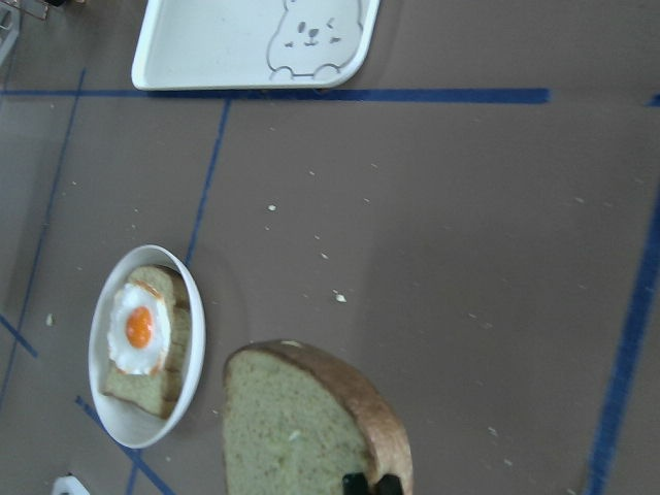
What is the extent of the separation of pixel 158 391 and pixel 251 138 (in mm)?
259

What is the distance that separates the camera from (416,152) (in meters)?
0.347

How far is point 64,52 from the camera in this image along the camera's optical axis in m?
0.833

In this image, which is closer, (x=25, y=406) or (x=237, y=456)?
(x=237, y=456)

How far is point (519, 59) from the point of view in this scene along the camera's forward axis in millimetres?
309

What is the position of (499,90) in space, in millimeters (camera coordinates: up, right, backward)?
(102, 111, -313)

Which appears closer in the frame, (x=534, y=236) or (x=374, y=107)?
(x=534, y=236)

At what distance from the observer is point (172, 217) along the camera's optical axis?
1.752 ft

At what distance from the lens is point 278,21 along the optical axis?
46.5 centimetres

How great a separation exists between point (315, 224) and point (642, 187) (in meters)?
0.231

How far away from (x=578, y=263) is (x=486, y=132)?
0.104 meters

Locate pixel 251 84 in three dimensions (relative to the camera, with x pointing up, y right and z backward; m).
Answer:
(0.159, -0.078, -0.467)

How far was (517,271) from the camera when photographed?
289 mm

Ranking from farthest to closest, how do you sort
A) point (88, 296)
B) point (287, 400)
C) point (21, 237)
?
point (21, 237)
point (88, 296)
point (287, 400)

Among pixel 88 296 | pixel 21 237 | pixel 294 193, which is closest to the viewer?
pixel 294 193

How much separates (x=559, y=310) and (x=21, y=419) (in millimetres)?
765

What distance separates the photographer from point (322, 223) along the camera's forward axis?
39.3 centimetres

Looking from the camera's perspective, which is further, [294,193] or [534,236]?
[294,193]

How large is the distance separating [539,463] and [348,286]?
17.0 cm

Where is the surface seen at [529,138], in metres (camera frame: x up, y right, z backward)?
(0.067, 0.123, -0.296)

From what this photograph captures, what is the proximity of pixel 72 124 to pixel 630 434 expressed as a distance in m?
0.818

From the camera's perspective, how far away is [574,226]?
27.2cm

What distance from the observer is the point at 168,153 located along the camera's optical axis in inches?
22.12
